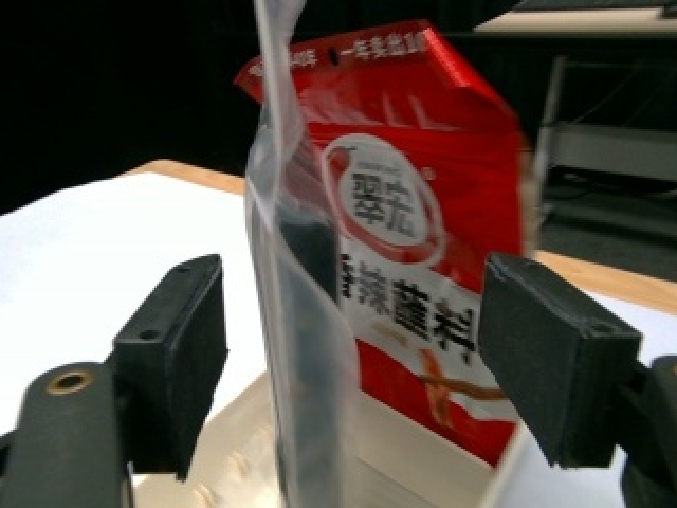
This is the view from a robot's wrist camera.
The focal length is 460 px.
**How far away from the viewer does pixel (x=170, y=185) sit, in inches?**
25.5in

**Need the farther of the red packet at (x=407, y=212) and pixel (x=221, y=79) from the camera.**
Pixel (x=221, y=79)

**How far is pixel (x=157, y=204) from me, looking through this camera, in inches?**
23.7in

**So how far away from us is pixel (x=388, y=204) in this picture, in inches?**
8.2in

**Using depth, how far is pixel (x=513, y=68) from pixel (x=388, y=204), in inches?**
76.5in

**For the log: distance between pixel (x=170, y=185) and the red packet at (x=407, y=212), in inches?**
20.9in

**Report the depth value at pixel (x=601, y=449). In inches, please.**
2.9in

